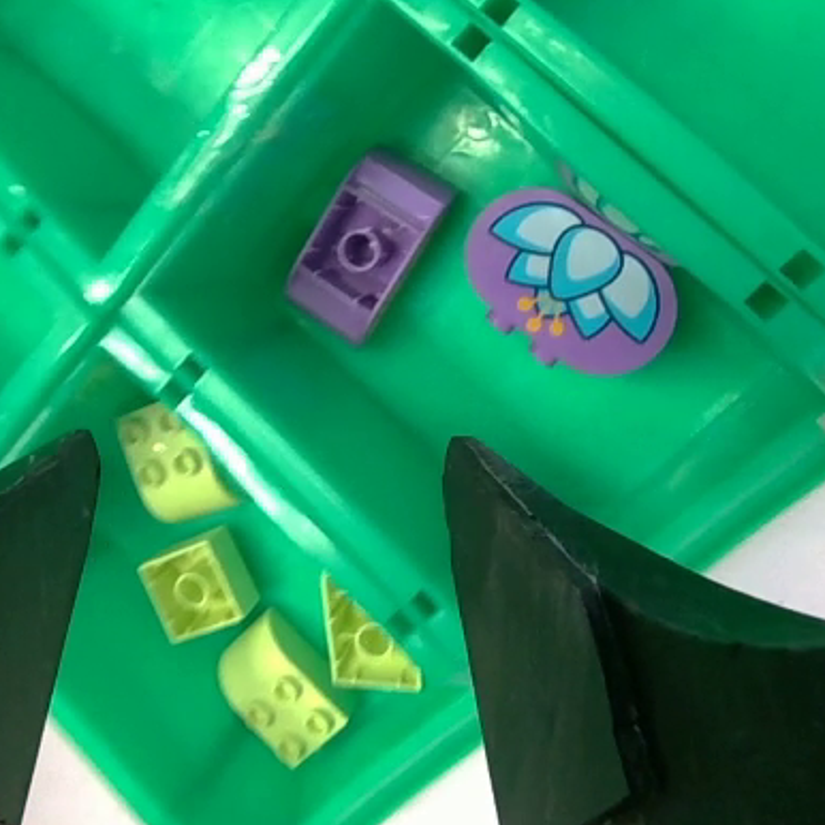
> When the round purple tile at <571, 274> is dragged toward the photo's centre, which side of it leads, right or left?
left
> Would pushing the purple brick at <357, 244> to the right, as seen from the camera, move it toward the round purple tile at <571, 274>?
yes
